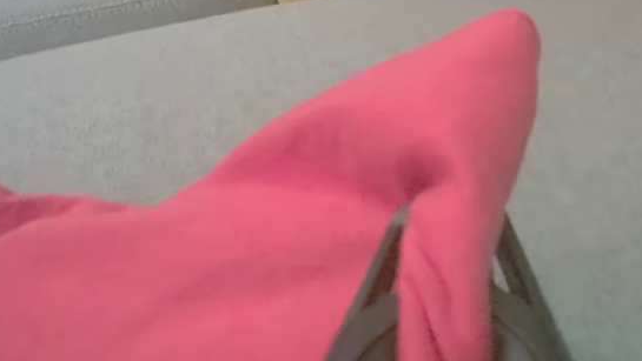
Q1. How far does the camera sit from point (57,112)? Answer in m. Answer in JSON.
A1. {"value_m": 0.331}

Q2. Estimate depth: point (378,47). Answer in m. Answer in JSON.
A2. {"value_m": 0.337}

Q3. Which is the far one, point (96,5) or point (530,339)? Answer in JSON.
A3. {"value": "point (96,5)"}

Q4. Depth to point (236,72), please. Answer in m. Answer in JSON.
A4. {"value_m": 0.337}

Q5. how far away is point (272,99) from the camera in this shot
Answer in m. Answer in JSON.
A5. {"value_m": 0.307}

Q6. Estimate depth: point (52,128). Answer in m. Answer in JSON.
A6. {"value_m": 0.316}

